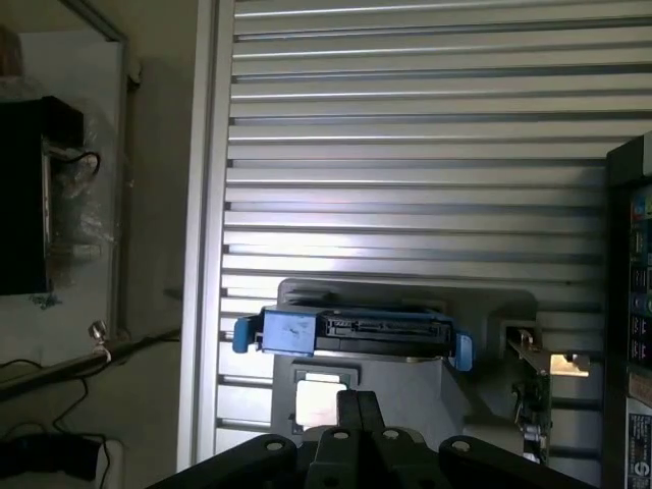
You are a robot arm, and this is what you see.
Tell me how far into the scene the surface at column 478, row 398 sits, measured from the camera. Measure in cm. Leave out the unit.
24.5
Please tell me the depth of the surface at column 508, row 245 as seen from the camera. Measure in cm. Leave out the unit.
34.1
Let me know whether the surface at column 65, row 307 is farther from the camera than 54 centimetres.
Yes
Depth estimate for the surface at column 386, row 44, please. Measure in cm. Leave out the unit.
36.0
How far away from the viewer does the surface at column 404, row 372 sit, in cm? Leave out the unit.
34.2
